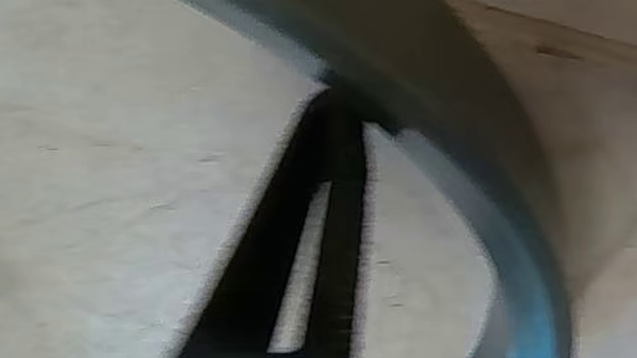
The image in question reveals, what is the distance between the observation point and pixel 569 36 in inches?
4.64

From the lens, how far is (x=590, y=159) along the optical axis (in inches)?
5.32

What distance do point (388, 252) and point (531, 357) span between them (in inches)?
1.21

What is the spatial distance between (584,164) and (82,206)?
93mm

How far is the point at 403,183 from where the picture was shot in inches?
4.94

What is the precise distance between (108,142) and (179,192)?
0.60 inches

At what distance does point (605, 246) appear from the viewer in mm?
151

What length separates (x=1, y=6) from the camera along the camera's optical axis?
12.5cm

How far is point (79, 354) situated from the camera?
0.634ft

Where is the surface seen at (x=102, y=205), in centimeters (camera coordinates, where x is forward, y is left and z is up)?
(15.8, 3.9, -0.5)

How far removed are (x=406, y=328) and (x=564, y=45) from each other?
6.5cm

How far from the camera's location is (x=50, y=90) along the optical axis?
13.8cm

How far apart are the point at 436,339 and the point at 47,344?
0.088m

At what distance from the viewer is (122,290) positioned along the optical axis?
0.177 meters

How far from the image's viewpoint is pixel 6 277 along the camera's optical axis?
0.584 ft

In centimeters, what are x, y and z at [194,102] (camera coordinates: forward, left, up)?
(13.5, 1.9, 1.3)

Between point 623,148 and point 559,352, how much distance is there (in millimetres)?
37

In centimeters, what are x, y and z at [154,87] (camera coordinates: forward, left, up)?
(13.4, 2.5, 1.5)
